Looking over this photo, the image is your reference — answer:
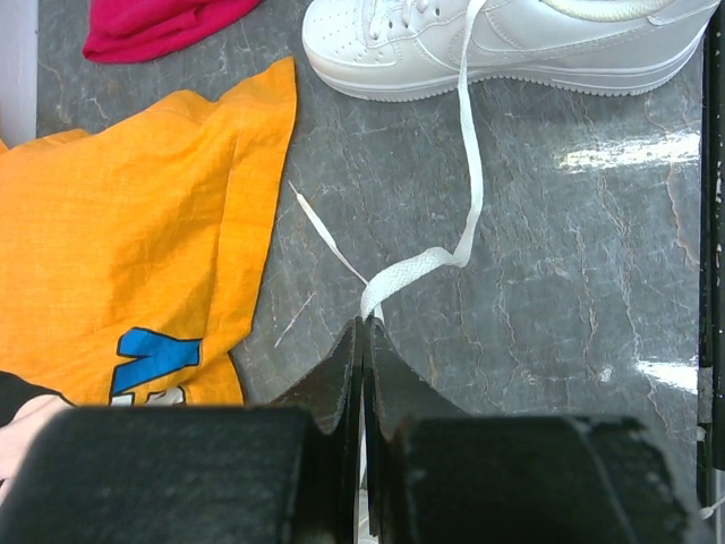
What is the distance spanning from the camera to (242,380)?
0.431 metres

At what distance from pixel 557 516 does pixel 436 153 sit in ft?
1.156

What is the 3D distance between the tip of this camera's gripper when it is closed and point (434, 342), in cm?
22.1

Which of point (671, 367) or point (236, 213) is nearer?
point (671, 367)

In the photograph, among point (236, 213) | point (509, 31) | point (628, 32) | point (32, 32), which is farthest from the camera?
point (32, 32)

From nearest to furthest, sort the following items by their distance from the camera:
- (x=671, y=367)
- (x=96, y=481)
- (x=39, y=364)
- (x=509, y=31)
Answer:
1. (x=96, y=481)
2. (x=509, y=31)
3. (x=671, y=367)
4. (x=39, y=364)

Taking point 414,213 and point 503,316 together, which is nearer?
point 503,316

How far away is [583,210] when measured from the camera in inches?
12.53

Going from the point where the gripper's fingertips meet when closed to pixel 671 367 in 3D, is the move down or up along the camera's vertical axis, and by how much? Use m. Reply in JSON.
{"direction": "down", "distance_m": 0.045}

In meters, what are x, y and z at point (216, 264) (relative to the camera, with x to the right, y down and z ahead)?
(-0.135, -0.008, 0.393)

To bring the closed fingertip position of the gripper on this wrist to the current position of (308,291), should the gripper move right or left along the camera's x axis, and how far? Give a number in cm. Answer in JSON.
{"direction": "left", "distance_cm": 5.3}

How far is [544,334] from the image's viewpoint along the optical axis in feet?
1.075

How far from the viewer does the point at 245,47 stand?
434mm

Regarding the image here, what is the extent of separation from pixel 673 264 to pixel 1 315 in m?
0.486

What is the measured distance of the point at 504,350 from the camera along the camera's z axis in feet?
1.111

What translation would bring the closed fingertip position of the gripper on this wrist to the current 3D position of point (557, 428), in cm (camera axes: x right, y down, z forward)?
(1.6, -0.7, -11.6)

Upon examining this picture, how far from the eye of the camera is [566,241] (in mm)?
322

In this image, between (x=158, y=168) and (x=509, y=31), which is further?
(x=158, y=168)

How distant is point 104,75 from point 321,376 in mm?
570

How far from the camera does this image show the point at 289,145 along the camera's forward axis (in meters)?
0.413

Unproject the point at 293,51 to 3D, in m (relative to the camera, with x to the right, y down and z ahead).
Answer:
(-0.070, -0.207, 0.413)

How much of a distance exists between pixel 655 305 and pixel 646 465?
322 millimetres

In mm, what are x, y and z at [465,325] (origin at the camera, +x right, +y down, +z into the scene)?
(76, 41, 350)

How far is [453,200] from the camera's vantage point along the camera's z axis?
355mm

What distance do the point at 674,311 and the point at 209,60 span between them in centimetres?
47.0

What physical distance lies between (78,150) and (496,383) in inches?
15.03

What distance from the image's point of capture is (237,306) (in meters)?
0.406
